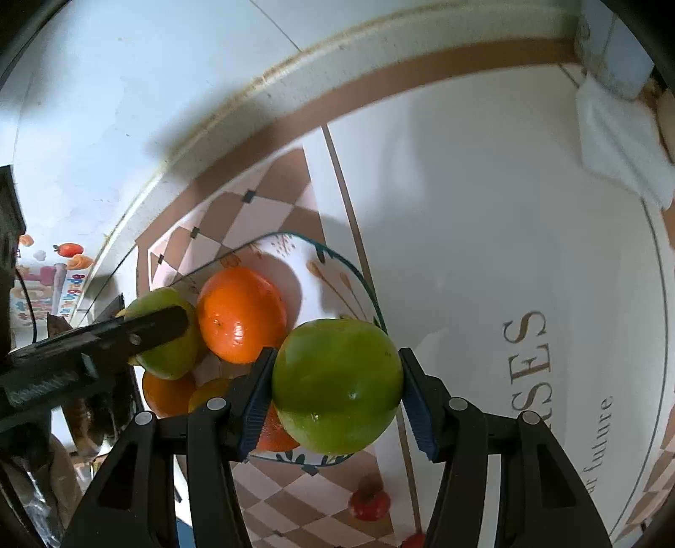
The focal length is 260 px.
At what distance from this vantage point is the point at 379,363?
0.089 metres

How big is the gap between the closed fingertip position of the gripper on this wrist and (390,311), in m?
0.047

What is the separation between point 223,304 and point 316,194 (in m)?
0.101

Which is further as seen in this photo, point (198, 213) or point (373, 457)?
point (198, 213)

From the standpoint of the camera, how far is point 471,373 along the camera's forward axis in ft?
0.437

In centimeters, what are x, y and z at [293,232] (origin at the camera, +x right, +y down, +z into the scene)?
(-3.1, -4.0, 18.7)

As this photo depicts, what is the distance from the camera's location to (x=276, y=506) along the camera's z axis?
7.65 inches

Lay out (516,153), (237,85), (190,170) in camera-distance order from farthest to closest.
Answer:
(190,170), (237,85), (516,153)

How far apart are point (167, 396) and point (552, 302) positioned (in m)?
0.306

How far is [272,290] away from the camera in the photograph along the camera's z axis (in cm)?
15.5

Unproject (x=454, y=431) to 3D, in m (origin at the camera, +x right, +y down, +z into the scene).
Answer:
(0.035, 0.043, 0.063)

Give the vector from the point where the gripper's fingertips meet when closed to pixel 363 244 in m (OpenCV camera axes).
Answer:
(0.017, -0.063, 0.035)

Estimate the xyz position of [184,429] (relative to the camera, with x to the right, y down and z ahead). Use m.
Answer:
(-0.047, 0.045, 0.062)

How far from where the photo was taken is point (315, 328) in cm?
9.8

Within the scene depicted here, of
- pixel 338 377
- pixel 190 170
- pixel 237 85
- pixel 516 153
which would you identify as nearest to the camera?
pixel 338 377

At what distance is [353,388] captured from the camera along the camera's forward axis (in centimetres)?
8.2

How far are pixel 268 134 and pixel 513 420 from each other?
258 millimetres

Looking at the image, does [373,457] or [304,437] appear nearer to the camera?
[304,437]

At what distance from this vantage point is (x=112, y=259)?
33.1 centimetres

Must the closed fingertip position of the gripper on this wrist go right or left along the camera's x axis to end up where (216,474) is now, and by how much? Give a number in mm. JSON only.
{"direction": "left", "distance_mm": 29}

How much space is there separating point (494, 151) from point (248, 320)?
7.23 inches

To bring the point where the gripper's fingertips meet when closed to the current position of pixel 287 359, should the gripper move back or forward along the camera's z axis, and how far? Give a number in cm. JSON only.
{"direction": "back", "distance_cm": 3.7}

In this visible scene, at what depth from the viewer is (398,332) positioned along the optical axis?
0.153m

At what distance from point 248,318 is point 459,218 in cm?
13.6

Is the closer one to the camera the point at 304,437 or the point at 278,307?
the point at 304,437

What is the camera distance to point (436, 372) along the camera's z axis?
0.467ft

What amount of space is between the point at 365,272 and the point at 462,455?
12.6 centimetres
